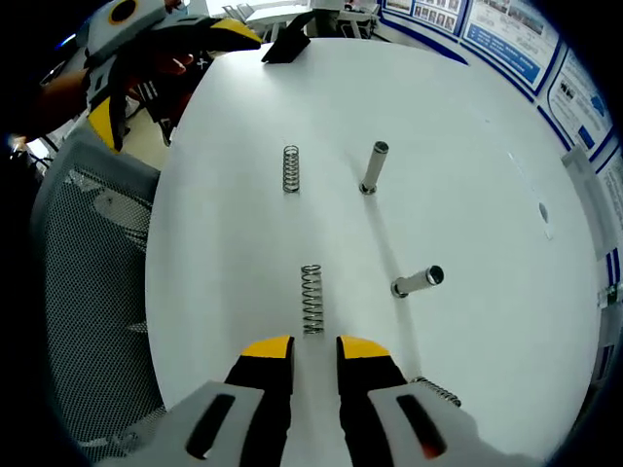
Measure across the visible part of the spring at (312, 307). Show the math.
True span ≈ 5.4 cm
Endpoints: (311, 265), (313, 333)
Apparent span = √((313 − 311)² + (333 − 265)²) = 68 px
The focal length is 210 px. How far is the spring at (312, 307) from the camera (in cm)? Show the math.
Distance from the camera = focal length × true span / apparent span = 210 × 5.4 / 68 = 16.7 cm
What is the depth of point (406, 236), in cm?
17.0
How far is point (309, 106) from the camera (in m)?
0.238
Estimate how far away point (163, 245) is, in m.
0.171
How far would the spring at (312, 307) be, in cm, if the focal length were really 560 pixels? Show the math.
Distance from the camera = focal length × true span / apparent span = 560 × 5.4 / 68 = 44.5 cm
